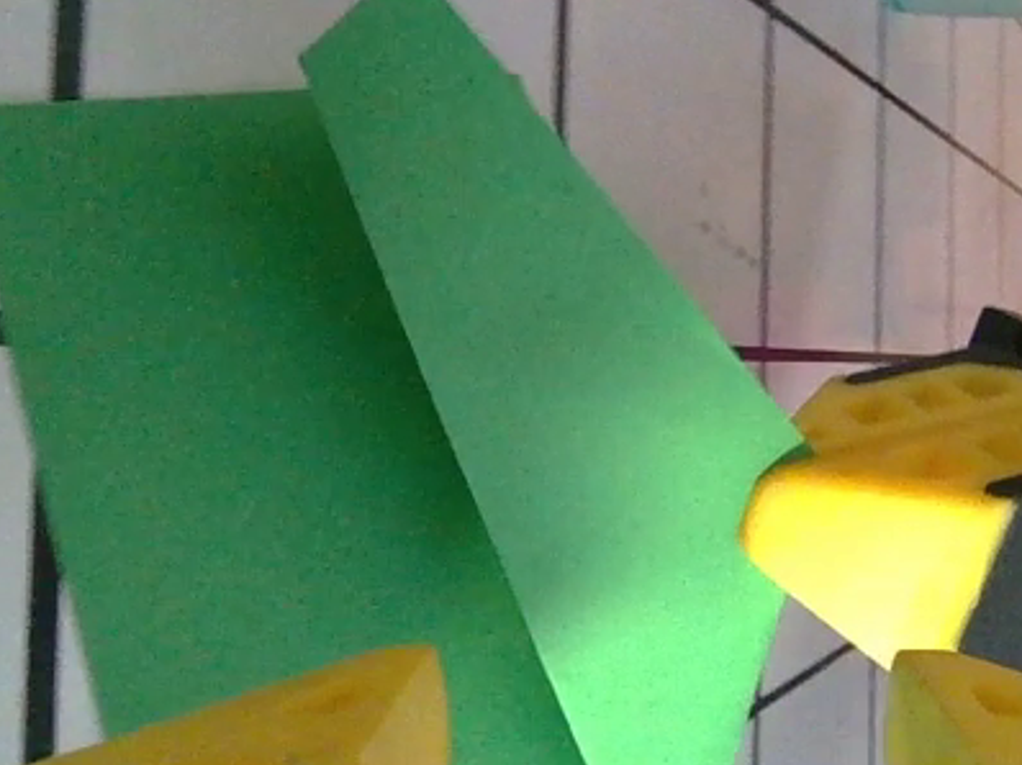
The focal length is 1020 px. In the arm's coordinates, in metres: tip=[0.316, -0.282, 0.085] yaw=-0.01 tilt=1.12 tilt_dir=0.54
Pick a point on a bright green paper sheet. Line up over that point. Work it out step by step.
Bright green paper sheet: pixel (268, 519)
Going straight down, the gripper lands at: (158, 600)
Offset right in the picture: about 0.016 m
Offset up in the picture: about 0.008 m
Picture right, in the arm's axes = (cos(yaw), sin(yaw)) = (cos(-0.01), sin(-0.01)) = (1.000, -0.010)
Picture up, in the arm's axes = (-sin(yaw), cos(yaw)) = (0.010, 1.000)
Move = offset right * picture right + offset up * picture up = 0.016 * (1.000, -0.010) + 0.008 * (0.010, 1.000) = (0.016, 0.008) m
Goal = tip + move = (0.316, -0.282) + (0.016, 0.008) = (0.332, -0.274) m
Distance to move = sqrt(0.016^2 + 0.008^2) = 0.018 m
Already lined up (within 0.02 m)? 0.018 < 0.02, so yes
